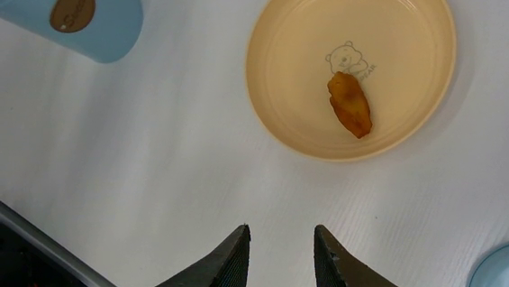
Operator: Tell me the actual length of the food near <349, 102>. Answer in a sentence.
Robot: From one end to the other, the food near <349, 102> is roughly 0.068 m.
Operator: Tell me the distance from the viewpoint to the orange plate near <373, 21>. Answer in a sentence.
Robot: The distance from the camera to the orange plate near <373, 21> is 0.340 m.
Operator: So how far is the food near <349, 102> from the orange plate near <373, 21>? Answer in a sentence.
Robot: The orange plate near <373, 21> lies at a distance from the food near <349, 102> of about 0.086 m.
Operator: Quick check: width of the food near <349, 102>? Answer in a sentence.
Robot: The width of the food near <349, 102> is 0.030 m.
